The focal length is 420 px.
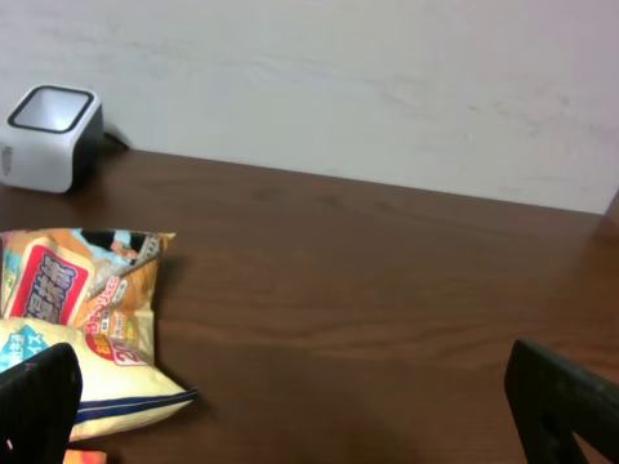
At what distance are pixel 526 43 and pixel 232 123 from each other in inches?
15.05

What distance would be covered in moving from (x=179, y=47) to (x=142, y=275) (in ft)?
1.082

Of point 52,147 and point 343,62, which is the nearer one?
point 52,147

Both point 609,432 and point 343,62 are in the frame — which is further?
point 343,62

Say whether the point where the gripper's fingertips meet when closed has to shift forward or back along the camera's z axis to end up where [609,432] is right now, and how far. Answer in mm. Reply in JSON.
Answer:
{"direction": "back", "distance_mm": 26}

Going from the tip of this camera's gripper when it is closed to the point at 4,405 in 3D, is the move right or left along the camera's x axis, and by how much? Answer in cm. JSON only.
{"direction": "left", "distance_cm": 4.6}

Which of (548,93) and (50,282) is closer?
(50,282)

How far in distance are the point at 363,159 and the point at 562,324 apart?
1.027 ft

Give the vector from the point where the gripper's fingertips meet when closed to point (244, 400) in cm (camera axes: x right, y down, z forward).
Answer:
(-3.7, 7.5, 17.5)

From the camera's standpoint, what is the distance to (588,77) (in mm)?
552

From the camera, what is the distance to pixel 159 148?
57.1 centimetres

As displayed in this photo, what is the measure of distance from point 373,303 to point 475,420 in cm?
12.4

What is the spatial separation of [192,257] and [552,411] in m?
0.346

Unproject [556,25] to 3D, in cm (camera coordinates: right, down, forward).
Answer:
(29.9, -25.1, 51.8)

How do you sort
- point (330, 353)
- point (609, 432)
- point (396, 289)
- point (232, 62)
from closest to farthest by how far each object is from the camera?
point (609, 432) → point (330, 353) → point (396, 289) → point (232, 62)

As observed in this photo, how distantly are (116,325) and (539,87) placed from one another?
0.569 m

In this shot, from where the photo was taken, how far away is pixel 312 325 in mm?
340

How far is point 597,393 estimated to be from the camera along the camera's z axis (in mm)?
72

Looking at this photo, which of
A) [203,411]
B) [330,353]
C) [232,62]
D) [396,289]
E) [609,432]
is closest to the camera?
[609,432]

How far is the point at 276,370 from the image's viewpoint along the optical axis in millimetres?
295

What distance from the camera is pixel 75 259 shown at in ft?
0.916

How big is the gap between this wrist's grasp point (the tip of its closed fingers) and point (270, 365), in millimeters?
213

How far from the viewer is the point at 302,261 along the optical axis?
0.415 meters

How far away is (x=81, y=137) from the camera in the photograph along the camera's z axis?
437 millimetres

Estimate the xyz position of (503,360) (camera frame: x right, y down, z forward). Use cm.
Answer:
(15.6, 10.4, 34.5)

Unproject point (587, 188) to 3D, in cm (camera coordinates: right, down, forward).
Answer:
(40.7, -6.4, 63.2)

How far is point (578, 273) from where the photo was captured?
48.8 cm
